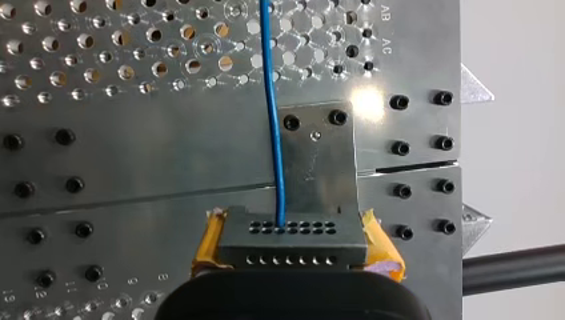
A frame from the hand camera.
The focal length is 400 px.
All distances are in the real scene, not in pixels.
The Euclidean distance from the point at 39,63 to the point at 359,120 measures 0.20 meters.
Of the point at 55,276 and the point at 543,150, the camera is farther from the point at 543,150.
In this image, the point at 487,28 is behind the point at 39,63 by roughly 0.05 meters.
The distance from the camera to the grey plate at 320,160 comes out to 0.26 meters.
